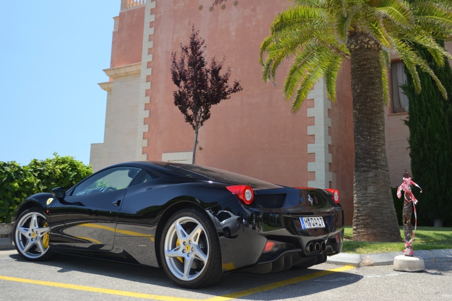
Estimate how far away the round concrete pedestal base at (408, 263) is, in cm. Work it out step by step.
Endpoints: (393, 262), (424, 265)
Physical size ~ 34.2 cm
Size in pixels = sqrt((424 - 393)**2 + (265 - 262)**2) = 31 px
Focal length ~ 480 px
Depth = focal length * physical size / size in pixels = 480 * 34.2 / 31 = 529.5 cm
